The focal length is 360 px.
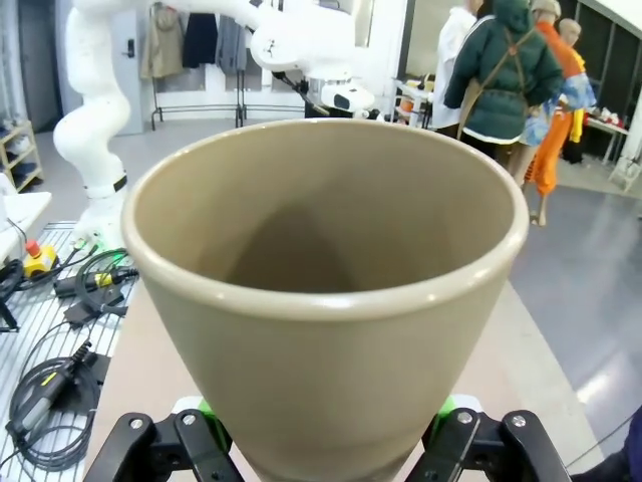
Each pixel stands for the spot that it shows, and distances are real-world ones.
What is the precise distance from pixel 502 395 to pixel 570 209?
317.1 centimetres

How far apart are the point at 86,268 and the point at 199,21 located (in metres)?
3.20

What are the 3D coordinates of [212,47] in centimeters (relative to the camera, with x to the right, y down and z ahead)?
(-108.7, -205.1, 309.8)

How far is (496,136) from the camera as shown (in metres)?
1.59

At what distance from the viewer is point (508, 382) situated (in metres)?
0.48

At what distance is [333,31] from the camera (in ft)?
1.66

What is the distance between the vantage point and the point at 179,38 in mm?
2984

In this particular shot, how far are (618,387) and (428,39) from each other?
12.259 ft

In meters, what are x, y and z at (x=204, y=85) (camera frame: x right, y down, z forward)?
(-1.238, -1.777, 3.418)

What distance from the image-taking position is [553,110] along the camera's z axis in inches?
65.57

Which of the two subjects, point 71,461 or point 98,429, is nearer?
point 98,429

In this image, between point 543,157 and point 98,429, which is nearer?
point 98,429

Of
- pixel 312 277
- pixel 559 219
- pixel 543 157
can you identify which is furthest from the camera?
pixel 559 219

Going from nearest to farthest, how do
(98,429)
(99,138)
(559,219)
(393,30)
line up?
(98,429) → (99,138) → (559,219) → (393,30)

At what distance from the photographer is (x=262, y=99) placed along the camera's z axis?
355.8 cm

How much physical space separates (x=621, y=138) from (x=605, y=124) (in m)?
0.94

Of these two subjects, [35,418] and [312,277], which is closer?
[312,277]

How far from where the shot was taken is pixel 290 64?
0.56 meters

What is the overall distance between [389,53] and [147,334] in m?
3.79

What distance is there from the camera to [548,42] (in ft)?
4.52

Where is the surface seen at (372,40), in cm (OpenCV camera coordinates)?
(52.0, -220.8, 329.4)

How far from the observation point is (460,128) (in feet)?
5.71

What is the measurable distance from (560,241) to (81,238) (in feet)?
9.46
